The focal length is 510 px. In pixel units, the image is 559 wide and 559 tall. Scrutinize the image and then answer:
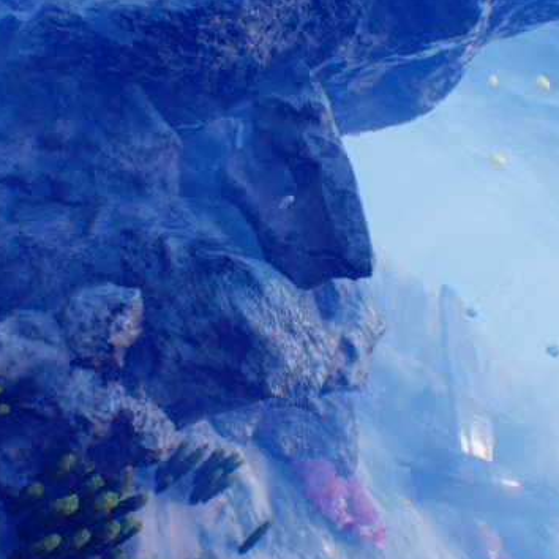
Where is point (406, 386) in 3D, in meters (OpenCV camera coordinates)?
(4.18, 3.35, 16.88)

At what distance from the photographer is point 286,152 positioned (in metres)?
6.93

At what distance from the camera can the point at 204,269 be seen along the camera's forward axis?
6.51 metres

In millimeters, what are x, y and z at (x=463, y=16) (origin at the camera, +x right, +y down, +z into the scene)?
(2671, -3829, 6827)

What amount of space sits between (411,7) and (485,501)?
42.6 feet

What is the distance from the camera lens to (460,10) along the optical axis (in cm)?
681

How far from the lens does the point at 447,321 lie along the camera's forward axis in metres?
17.8

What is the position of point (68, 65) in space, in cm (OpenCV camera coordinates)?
(-279, -287, 651)

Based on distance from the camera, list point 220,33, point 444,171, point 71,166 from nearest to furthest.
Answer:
point 220,33
point 71,166
point 444,171

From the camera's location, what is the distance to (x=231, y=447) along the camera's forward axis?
8523 mm

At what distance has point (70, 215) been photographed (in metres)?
6.70

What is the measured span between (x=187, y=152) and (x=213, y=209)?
201cm

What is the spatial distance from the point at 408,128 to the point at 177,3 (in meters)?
45.5

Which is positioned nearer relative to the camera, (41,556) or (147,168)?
(41,556)

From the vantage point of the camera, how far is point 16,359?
203 inches

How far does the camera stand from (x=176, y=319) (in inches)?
250

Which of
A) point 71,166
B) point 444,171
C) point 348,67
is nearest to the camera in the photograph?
point 71,166

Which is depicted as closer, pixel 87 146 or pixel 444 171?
pixel 87 146

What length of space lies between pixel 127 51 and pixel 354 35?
3274mm

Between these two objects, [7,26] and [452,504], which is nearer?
[7,26]

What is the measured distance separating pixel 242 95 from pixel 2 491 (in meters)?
5.51

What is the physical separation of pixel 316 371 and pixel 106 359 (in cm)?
272

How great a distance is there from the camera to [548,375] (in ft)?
113
